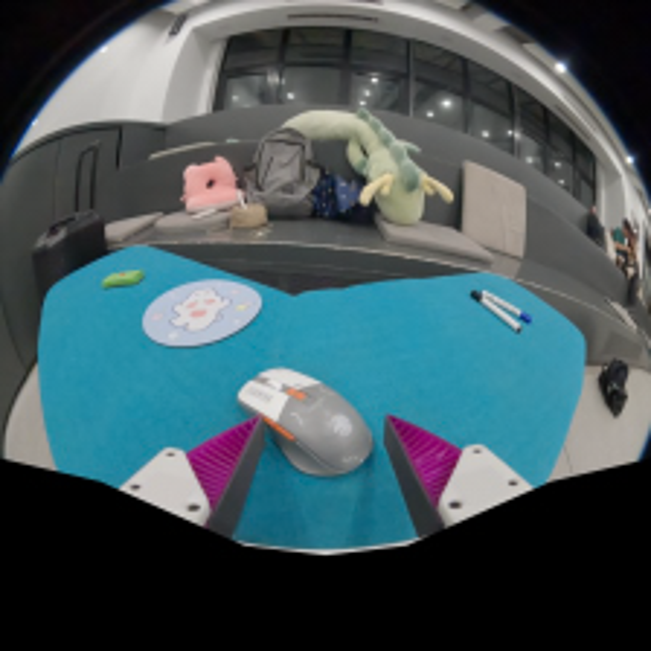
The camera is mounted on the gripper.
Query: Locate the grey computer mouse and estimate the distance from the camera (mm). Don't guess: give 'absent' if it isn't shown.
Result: (309, 419), 178 mm
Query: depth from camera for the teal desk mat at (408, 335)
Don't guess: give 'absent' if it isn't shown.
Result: 355 mm.
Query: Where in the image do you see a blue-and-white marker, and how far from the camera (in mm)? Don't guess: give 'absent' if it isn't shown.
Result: (510, 309), 461 mm
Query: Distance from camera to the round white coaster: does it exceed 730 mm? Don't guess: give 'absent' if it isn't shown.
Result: No.
